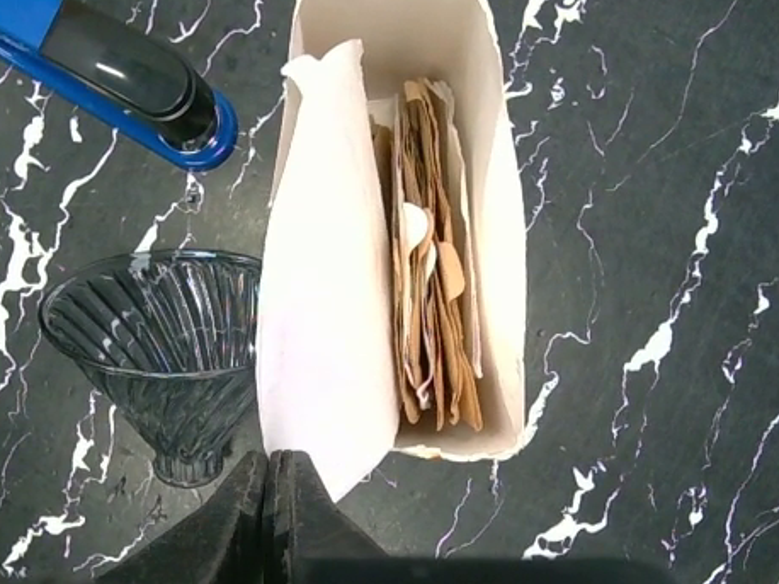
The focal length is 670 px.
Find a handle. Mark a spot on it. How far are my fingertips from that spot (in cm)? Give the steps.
Where the fingertips would meet: at (269, 461), depth ≈ 14.9 cm
Handle: at (128, 65), depth ≈ 24.8 cm
Forward = object depth - fingertip depth = 24.8 - 14.9 = 9.9 cm
Right of the fingertips ≈ -5.8 cm
Down from the fingertips ≈ -13.6 cm
Straight-line distance = √(forward² + right² + down²) = √(9.9² + (-5.8)² + (-13.6)²) = 17.8 cm
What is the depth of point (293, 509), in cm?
10.3
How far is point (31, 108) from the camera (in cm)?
30.7
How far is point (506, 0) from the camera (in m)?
0.295
